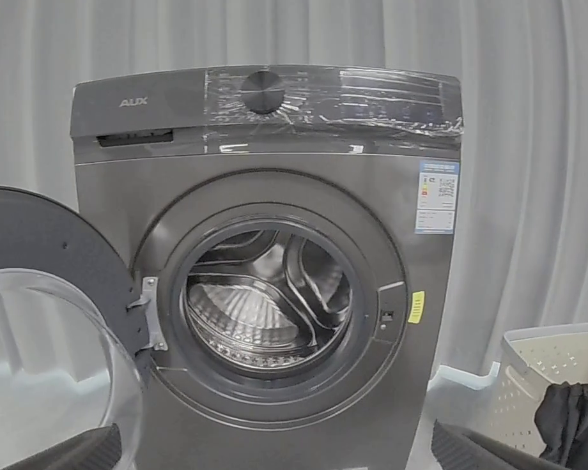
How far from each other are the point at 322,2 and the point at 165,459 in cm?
120.3

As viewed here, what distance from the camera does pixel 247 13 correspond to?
0.84m

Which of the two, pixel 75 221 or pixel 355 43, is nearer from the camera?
pixel 75 221

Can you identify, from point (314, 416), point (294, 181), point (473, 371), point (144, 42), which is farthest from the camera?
point (473, 371)

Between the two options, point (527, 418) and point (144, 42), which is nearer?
point (527, 418)

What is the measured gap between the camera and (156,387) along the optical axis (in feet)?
1.75

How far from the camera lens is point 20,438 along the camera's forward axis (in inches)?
26.13

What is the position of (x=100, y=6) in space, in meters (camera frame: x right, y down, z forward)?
(-0.533, -0.666, 0.747)

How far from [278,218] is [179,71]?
0.26m

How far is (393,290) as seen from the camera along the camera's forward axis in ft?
1.71

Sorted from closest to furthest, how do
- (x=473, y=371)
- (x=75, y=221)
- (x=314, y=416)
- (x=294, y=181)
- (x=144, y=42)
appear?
(x=75, y=221), (x=294, y=181), (x=314, y=416), (x=144, y=42), (x=473, y=371)

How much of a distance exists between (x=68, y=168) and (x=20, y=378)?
81.4cm

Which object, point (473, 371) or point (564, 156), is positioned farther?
point (473, 371)

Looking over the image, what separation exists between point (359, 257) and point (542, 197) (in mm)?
852

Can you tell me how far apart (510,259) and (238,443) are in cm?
94.6

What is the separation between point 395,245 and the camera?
0.50 metres

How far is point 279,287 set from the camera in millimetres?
820

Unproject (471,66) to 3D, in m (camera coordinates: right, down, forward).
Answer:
(0.517, -0.495, 0.855)

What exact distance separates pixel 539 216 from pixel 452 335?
1.649 ft

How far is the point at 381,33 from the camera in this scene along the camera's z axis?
814mm

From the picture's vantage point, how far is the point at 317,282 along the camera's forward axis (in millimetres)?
820

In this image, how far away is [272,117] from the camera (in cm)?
44.5

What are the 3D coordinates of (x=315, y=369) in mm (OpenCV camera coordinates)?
(41, 245, 576)
